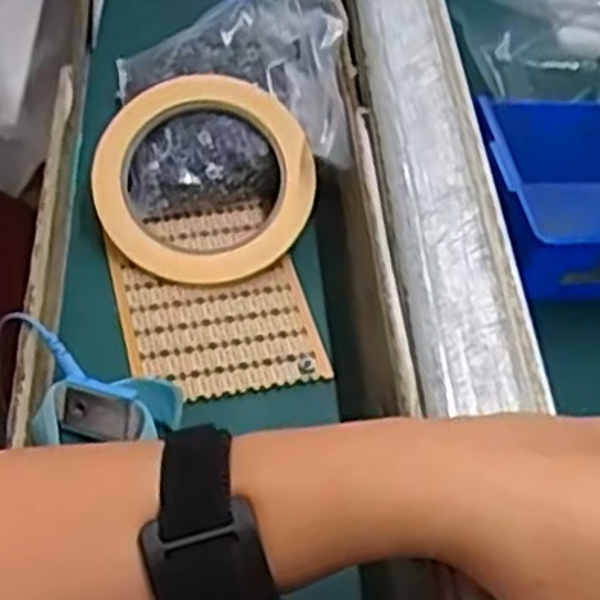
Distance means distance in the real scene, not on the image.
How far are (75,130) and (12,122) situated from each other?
269mm

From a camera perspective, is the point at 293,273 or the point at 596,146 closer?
the point at 293,273

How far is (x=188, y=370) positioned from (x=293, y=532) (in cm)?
15.9

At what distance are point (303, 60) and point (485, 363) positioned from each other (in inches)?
8.17

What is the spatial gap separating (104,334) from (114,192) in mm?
69

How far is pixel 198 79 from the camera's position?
49.1cm

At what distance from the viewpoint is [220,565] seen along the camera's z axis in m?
0.289

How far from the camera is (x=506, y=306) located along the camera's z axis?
0.396 m

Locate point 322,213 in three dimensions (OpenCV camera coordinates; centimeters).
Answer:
(1.1, -4.3, 48.9)

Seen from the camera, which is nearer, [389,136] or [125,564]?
[125,564]

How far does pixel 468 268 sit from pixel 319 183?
115mm

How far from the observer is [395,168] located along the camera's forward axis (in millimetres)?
439

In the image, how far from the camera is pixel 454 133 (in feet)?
1.513

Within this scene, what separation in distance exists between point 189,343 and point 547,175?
296mm

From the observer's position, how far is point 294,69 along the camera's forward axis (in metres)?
0.513

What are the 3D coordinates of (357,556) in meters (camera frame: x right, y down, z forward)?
(0.017, 0.076, 0.294)

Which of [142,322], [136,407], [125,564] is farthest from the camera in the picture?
[142,322]

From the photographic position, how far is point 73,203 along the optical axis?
50.6cm

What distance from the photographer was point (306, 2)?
20.36 inches

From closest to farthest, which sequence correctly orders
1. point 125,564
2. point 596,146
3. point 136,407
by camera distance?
point 125,564, point 136,407, point 596,146

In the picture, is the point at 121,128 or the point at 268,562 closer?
the point at 268,562

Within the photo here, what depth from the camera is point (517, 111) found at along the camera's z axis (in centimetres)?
61.9

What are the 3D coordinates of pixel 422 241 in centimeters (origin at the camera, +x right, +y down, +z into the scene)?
(5.0, -2.4, 41.2)
